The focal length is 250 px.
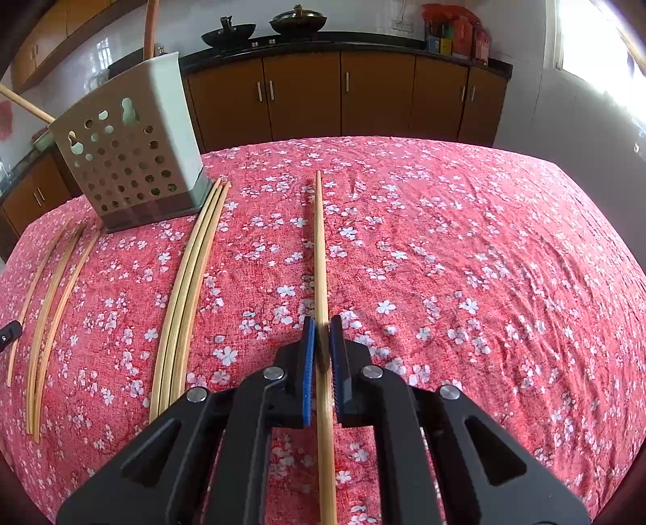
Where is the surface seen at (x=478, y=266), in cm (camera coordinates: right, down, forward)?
(11.3, 0.3, 15.7)

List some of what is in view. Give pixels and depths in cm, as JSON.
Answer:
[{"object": "holder", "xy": [129, 153], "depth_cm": 14.3}, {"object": "cloth-covered table", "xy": [484, 263], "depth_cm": 15.9}]

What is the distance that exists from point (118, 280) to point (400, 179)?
27.4cm

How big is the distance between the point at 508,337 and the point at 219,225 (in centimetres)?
22.6

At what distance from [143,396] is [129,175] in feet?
0.574

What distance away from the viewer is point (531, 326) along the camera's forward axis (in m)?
0.121

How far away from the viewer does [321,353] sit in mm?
115

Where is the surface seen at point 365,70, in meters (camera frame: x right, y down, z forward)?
(0.221, -0.978, 0.981)

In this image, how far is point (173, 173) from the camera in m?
0.171

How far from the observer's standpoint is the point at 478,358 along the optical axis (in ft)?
0.373

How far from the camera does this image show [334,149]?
27.4cm

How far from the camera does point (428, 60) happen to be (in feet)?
3.051

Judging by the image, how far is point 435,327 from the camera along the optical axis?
129 millimetres

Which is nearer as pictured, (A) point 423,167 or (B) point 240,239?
(B) point 240,239

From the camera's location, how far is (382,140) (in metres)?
0.295

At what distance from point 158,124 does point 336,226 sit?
0.159 m

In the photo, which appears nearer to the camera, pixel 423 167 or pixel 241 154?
pixel 423 167

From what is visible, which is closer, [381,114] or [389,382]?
[389,382]
